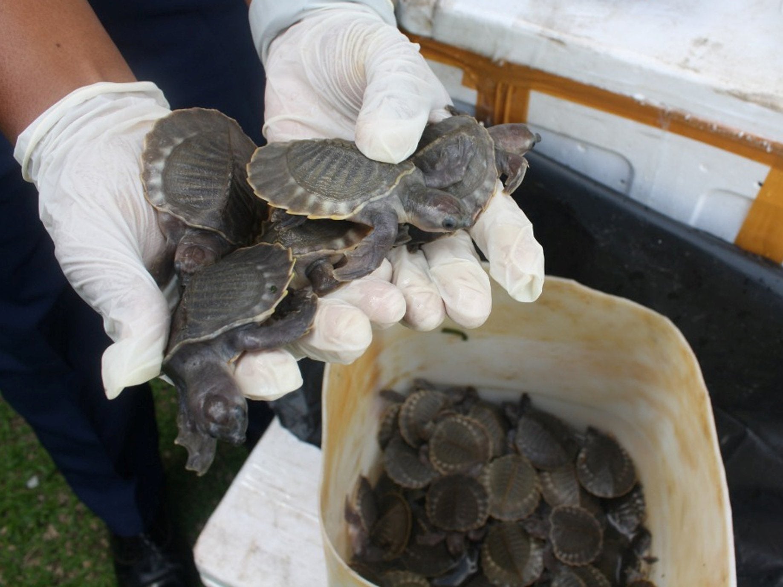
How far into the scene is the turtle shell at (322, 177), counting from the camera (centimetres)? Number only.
37.7
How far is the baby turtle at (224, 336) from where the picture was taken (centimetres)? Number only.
33.9
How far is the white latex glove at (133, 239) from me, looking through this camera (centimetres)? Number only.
37.0
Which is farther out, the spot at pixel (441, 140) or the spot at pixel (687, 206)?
spot at pixel (687, 206)
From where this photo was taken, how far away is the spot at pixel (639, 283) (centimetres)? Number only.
47.3
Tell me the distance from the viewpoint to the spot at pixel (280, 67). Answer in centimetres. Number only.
44.4
